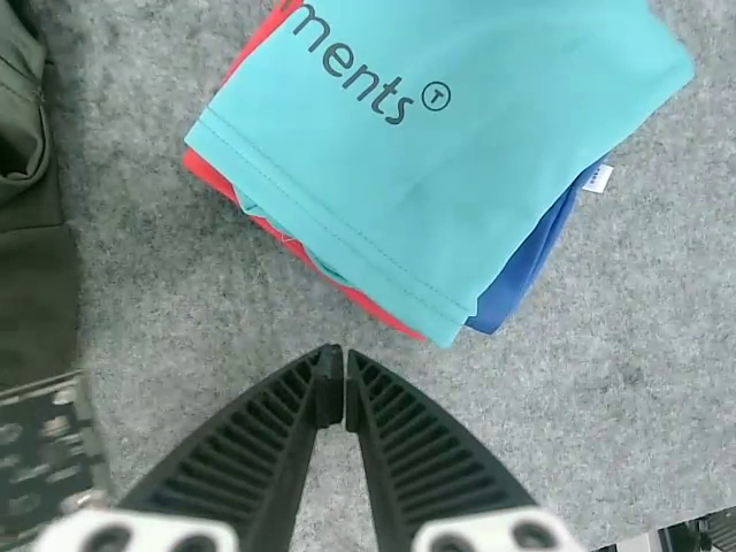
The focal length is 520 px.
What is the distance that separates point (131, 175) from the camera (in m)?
0.249

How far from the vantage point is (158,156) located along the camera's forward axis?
0.820ft

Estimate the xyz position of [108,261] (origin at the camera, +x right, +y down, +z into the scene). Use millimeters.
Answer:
(-130, -7, 251)

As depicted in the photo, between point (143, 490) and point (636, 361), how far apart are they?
0.969 ft

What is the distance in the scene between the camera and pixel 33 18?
9.03 inches

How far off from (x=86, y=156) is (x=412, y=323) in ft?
0.568

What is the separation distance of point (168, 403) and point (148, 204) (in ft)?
0.325

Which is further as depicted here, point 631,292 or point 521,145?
point 631,292

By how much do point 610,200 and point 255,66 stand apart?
0.674 ft

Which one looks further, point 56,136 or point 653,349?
point 653,349

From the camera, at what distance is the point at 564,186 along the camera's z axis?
8.05 inches

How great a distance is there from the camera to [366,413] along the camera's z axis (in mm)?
109

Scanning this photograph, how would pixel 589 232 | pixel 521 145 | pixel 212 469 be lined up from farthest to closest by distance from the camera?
pixel 589 232 > pixel 521 145 > pixel 212 469

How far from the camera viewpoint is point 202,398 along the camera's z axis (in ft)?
0.866

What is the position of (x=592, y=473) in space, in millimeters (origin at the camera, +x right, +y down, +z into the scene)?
(127, 117, 309)

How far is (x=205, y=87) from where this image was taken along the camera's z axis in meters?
0.250

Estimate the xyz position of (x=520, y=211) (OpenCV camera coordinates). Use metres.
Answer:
(0.056, -0.026, 0.205)

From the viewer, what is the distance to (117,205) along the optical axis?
24.9 centimetres

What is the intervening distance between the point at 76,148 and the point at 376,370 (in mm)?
201

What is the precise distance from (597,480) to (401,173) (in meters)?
0.228

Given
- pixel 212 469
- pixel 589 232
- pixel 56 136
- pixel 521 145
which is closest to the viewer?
pixel 212 469

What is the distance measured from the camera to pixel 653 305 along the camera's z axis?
30.7cm
